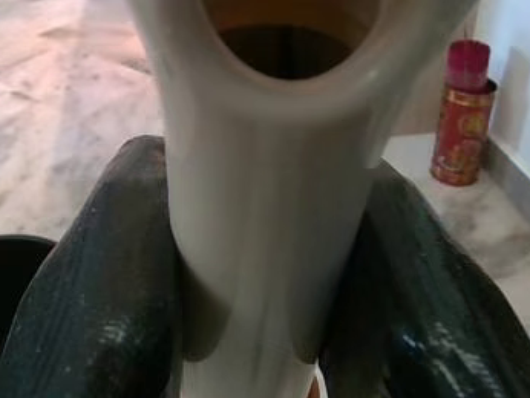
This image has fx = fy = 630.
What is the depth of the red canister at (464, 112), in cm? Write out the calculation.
Physical size ~ 9.0 cm
Edge pixels: (440, 109), (488, 116)
Size in the image = sqrt((488 - 440)**2 + (116 - 109)**2) = 49 px
Depth = focal length * physical size / size in the image = 630 * 9.0 / 49 = 115.7 cm
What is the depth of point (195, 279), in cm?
6.9
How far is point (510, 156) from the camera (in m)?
1.238
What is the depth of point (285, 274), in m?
0.065
